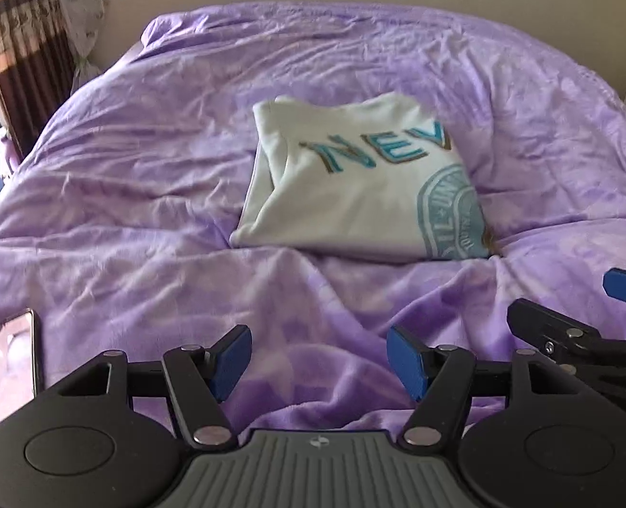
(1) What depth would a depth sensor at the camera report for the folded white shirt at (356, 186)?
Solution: 34 cm.
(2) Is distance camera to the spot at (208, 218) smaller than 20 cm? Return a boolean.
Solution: False
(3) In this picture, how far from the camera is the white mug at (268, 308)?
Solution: No white mug in view.
